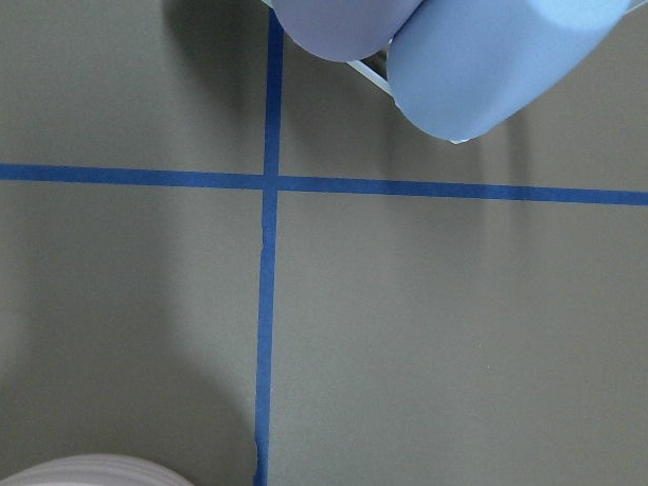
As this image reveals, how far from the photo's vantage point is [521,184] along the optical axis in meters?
0.35

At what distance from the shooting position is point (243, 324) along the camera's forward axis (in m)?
0.34

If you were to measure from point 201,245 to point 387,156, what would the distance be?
0.14 m

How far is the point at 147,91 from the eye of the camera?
1.036 ft

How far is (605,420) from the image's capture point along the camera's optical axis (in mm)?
373

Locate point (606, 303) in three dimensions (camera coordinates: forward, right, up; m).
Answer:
(0.365, 0.210, -0.045)

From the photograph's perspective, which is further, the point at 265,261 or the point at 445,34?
the point at 265,261

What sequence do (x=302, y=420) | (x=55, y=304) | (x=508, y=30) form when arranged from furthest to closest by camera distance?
(x=302, y=420), (x=55, y=304), (x=508, y=30)

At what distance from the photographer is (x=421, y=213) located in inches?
13.53

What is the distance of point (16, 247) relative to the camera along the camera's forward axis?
31.4 cm

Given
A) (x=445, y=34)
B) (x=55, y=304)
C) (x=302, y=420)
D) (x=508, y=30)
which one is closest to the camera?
(x=508, y=30)

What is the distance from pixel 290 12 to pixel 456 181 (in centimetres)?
16.5

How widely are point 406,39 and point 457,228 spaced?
0.14m

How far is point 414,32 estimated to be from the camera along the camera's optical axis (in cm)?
24.1

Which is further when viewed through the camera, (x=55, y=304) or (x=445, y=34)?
(x=55, y=304)

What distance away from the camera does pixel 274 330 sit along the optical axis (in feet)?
1.11

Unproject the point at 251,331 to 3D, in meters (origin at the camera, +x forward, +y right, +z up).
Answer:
(0.337, -0.050, -0.061)

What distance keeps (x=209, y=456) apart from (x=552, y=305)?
269 millimetres

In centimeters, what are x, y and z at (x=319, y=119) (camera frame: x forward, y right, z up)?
(33.0, -0.3, 8.3)

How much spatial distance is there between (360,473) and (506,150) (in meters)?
0.25

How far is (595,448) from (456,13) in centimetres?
34.0

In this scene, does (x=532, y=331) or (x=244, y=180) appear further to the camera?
(x=532, y=331)

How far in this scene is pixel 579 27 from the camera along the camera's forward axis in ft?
0.60
